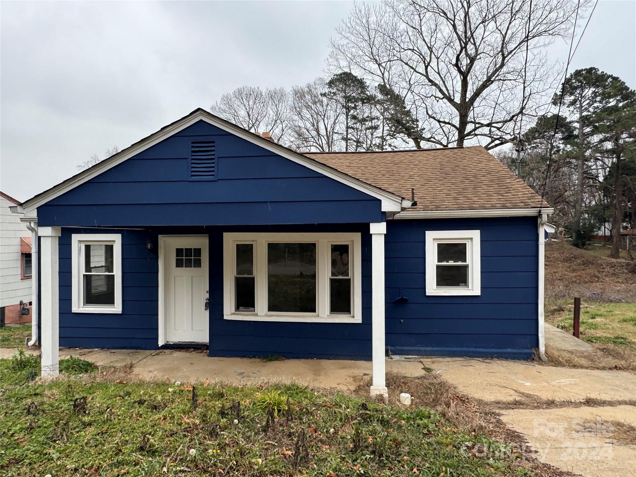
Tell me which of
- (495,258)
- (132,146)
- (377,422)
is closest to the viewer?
(377,422)

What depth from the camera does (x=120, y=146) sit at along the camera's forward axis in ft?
83.7

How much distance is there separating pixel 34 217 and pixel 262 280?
3937mm

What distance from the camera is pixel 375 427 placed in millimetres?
3449

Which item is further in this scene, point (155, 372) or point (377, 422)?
point (155, 372)

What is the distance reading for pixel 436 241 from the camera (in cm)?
641

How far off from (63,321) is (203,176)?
4.83m

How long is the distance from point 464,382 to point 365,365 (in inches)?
61.7

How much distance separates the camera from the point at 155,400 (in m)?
4.12

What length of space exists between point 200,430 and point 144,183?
3.22 m

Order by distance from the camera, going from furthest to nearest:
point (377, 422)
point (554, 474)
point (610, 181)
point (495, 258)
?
point (610, 181) > point (495, 258) > point (377, 422) > point (554, 474)

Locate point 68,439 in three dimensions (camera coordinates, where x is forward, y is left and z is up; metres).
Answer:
(3.31, 2.40, -1.93)

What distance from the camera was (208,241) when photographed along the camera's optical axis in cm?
652

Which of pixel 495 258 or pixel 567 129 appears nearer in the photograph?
pixel 495 258

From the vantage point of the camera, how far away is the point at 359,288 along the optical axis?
6113mm

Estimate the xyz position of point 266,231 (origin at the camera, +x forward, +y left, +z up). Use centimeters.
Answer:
(625, 93, 12)

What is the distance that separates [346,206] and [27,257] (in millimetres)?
13798

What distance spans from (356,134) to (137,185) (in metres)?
18.1

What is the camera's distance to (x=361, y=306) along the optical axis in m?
6.13

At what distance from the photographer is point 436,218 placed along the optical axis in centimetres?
636

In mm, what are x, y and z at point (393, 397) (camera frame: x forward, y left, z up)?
(4457, -977, -2057)

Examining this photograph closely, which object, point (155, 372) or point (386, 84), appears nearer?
point (155, 372)

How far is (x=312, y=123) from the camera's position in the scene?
73.7ft
